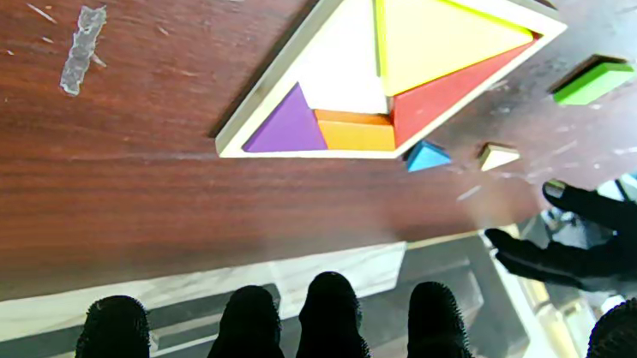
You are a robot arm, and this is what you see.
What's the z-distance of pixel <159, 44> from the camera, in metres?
0.206 m
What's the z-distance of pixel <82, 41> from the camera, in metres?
0.192 m
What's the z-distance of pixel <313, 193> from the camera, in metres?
0.448 m
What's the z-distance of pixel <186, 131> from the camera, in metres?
0.278 m
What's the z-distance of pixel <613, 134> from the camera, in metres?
0.601 m
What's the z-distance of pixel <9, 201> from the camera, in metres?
0.289 m
